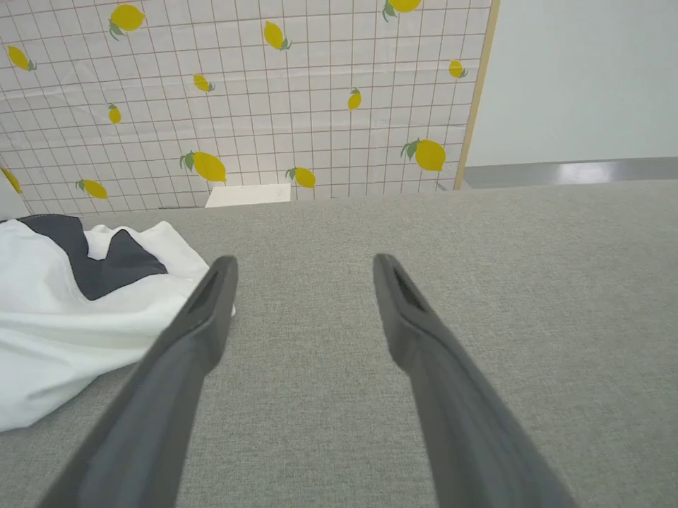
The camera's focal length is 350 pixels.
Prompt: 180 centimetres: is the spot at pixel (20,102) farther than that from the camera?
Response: No

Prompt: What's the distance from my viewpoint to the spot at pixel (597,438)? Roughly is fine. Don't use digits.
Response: Twenty-two centimetres

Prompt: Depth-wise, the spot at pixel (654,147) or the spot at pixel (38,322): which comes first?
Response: The spot at pixel (38,322)

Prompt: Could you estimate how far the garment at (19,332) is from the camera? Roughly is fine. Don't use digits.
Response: Nineteen centimetres

